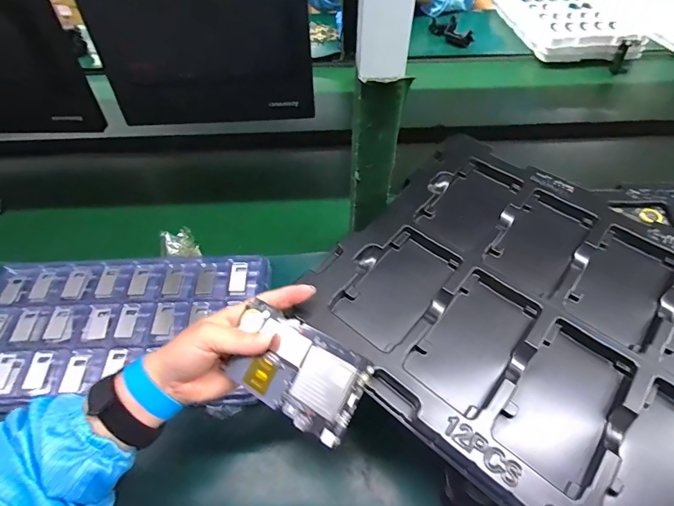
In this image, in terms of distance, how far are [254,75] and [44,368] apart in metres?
0.602

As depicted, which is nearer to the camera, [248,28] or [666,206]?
[666,206]

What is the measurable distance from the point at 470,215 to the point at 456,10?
108.7cm

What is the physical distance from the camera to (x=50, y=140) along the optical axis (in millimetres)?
868

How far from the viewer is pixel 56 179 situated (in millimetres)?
1020

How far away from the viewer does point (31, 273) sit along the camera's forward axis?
56.6 centimetres

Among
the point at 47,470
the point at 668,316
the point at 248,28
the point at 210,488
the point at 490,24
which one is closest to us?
the point at 47,470

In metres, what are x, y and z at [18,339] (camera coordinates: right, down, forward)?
(-0.418, 0.114, 0.511)

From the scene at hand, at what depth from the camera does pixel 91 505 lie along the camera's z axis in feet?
1.065

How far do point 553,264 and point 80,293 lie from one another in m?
0.604

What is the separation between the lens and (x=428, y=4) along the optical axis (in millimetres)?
1214

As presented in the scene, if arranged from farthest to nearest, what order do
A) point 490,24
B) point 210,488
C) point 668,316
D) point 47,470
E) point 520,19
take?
point 490,24
point 520,19
point 210,488
point 668,316
point 47,470

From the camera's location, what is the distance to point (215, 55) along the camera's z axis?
71.9cm

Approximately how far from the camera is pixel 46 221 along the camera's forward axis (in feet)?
2.674

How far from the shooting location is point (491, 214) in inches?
17.75

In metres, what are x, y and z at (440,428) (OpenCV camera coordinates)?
(0.080, 0.136, 0.307)

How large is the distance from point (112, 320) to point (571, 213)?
0.583 meters

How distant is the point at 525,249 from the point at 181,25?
2.063 feet

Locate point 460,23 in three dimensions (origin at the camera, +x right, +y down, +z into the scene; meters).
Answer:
(0.394, -0.729, 1.256)

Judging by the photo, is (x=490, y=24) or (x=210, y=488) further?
(x=490, y=24)

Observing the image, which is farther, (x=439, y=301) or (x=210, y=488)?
(x=210, y=488)

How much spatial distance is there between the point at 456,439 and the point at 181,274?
427 mm

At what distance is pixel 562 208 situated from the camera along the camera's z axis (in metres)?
0.448
